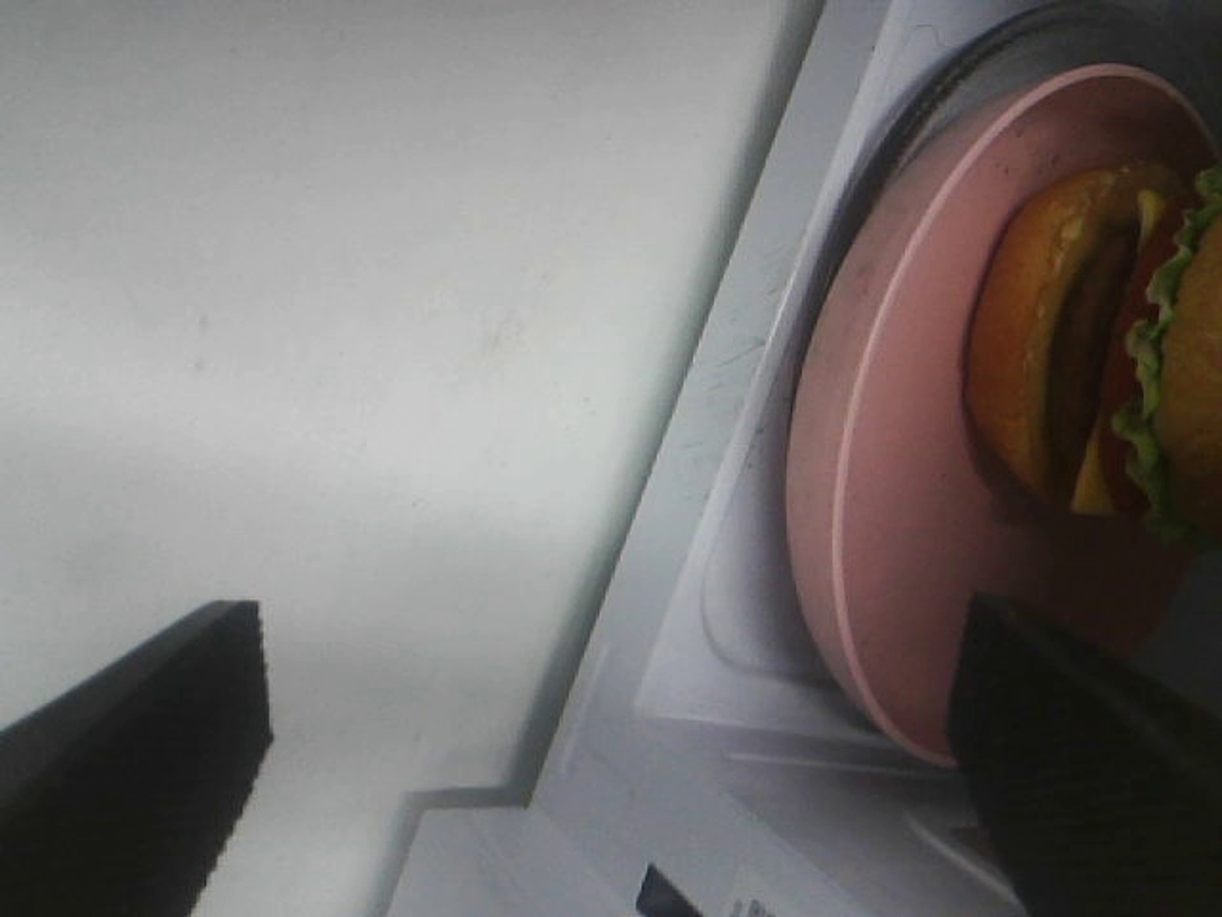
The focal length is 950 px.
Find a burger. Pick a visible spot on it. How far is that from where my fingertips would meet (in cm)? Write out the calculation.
Where the fingertips would meet: pixel (612, 668), depth: about 12.0 cm
Burger: pixel (1093, 396), depth: about 27.8 cm
Forward = object depth - fingertip depth = 27.8 - 12.0 = 15.8 cm
Right of the fingertips: about 13.9 cm
Down from the fingertips: about -3.8 cm
Straight-line distance = sqrt(forward^2 + right^2 + down^2) = sqrt(15.8^2 + 13.9^2 + (-3.8)^2) = 21.4 cm
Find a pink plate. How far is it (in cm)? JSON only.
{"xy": [905, 520], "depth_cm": 30.3}
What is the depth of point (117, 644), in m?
0.232
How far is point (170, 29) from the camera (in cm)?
21.4
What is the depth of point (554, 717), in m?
0.306
